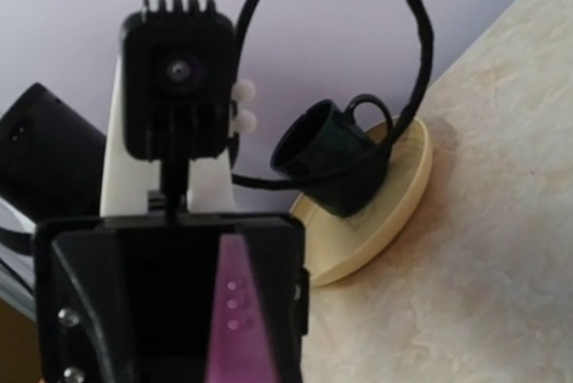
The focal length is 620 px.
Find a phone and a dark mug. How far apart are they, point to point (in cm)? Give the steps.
Phone: pixel (242, 365), depth ≈ 10.3 cm
Dark mug: pixel (335, 161), depth ≈ 57.4 cm
Gap in the image plane ≈ 10.7 cm
Depth gap = 57.4 - 10.3 = 47.1 cm
Distance = √(gap in the image plane² + depth gap²) = √(10.7² + 47.1²) = 48.3 cm
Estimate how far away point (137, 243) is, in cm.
20.3
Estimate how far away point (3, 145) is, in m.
0.271
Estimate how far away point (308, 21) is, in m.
0.679
